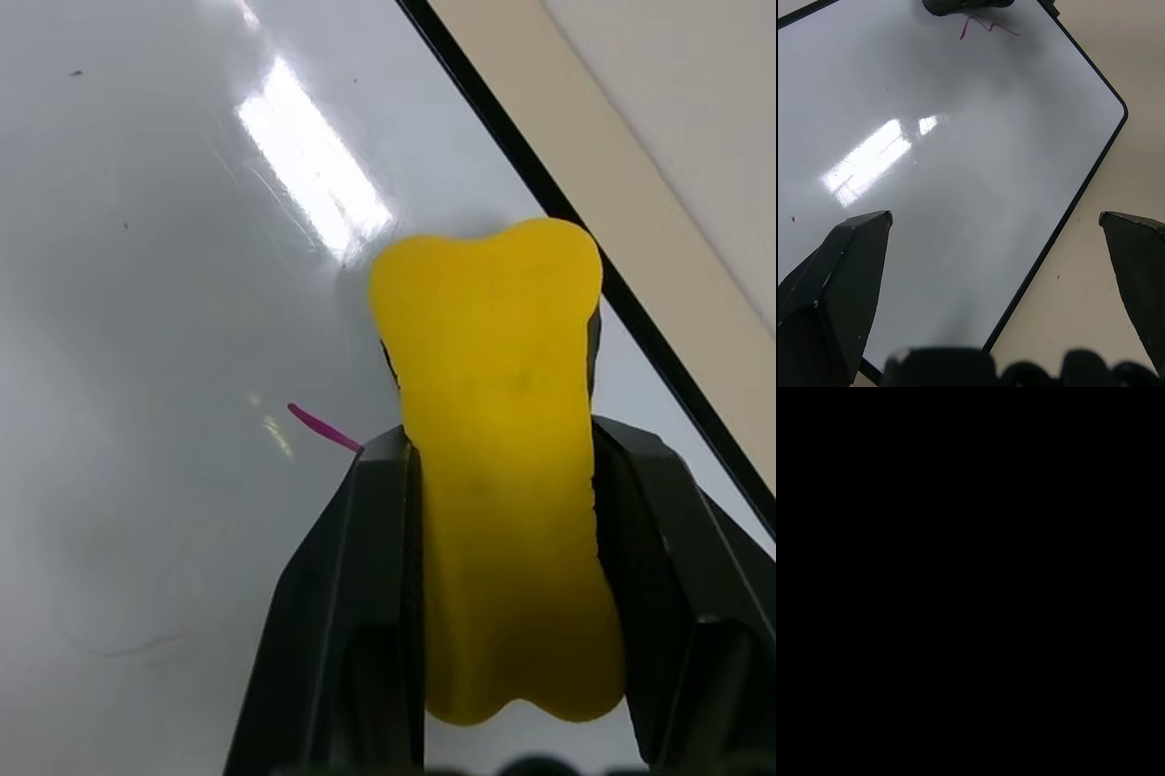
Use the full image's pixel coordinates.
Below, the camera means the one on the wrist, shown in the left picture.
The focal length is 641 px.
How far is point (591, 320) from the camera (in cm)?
9.3
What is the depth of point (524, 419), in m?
0.09
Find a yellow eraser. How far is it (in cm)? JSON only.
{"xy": [490, 322], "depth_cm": 9.1}
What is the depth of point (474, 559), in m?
0.08
